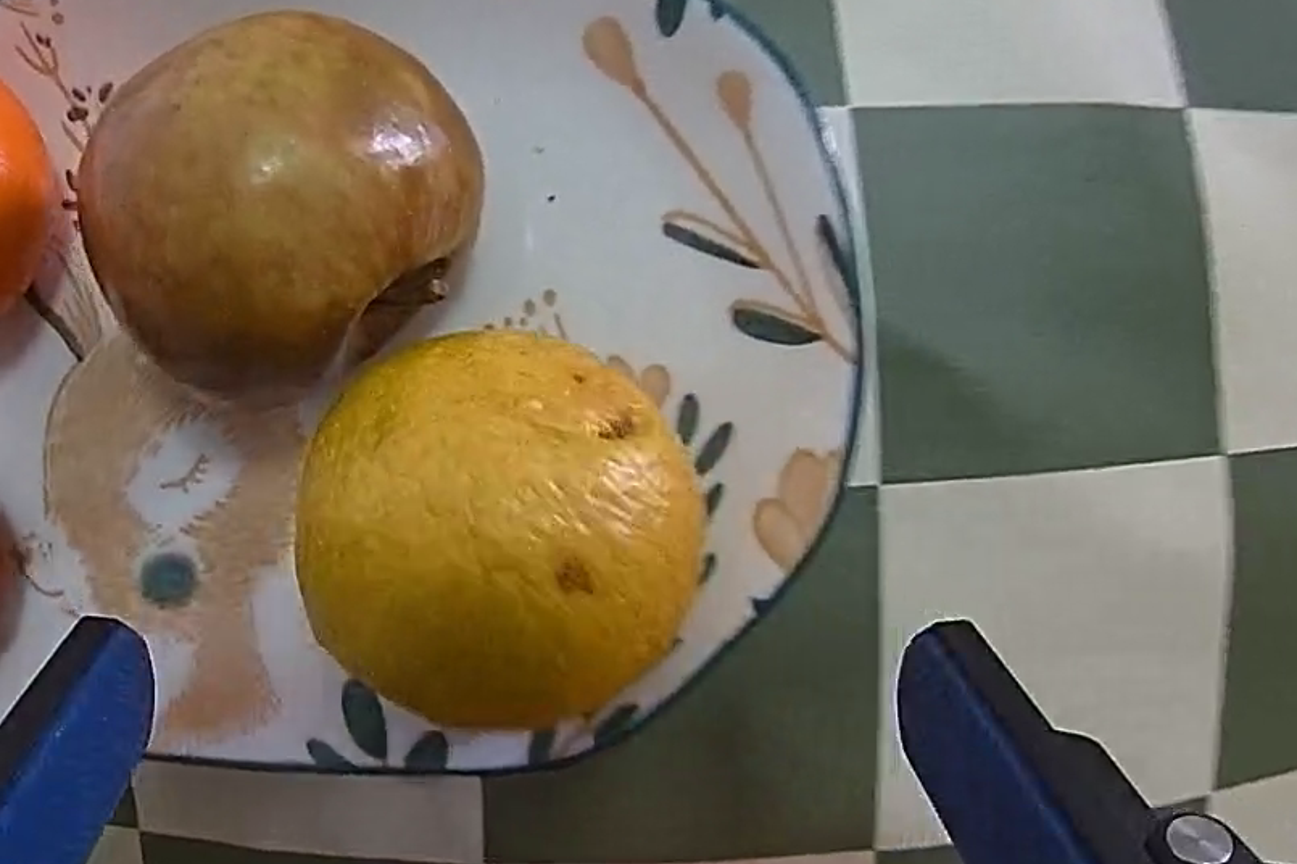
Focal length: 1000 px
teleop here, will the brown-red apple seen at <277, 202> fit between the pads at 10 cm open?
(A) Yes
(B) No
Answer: A
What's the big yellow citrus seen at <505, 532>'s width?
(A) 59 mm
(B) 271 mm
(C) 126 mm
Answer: A
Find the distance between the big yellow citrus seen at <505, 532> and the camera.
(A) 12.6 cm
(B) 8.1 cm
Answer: A
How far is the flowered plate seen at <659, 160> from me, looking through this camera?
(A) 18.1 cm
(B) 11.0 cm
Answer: A
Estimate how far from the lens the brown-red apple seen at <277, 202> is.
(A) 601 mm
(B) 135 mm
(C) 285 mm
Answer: B
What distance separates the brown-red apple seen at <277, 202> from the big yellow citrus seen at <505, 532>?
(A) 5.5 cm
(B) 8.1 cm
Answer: A
